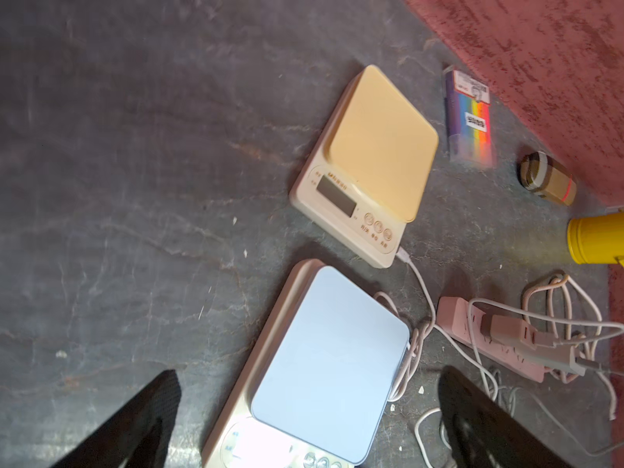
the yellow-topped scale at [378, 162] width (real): 0.14 m.
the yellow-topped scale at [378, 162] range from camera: 0.28 m.
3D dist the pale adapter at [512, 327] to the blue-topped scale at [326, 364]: 0.24 m.
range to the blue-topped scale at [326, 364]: 0.23 m.
